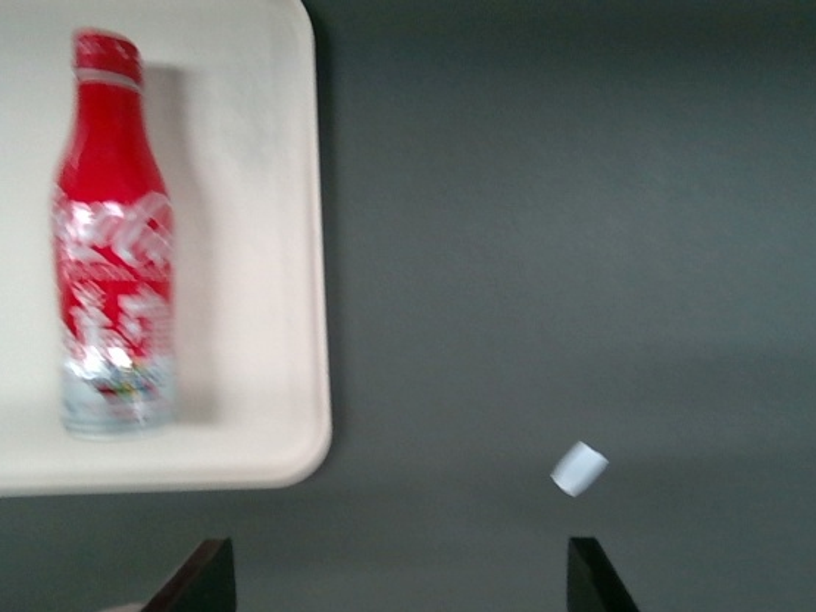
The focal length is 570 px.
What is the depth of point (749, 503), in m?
0.342
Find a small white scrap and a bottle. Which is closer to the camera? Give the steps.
Small white scrap: pixel (581, 467), depth: about 33.4 cm
Bottle: pixel (111, 209), depth: about 25.7 cm
Comparison: 25.7 < 33.4
Closer to the camera: bottle
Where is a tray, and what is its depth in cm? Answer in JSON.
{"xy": [228, 66], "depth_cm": 29.6}
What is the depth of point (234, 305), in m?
0.311
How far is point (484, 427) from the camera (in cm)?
32.8
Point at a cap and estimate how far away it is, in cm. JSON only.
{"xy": [102, 50], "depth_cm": 26.2}
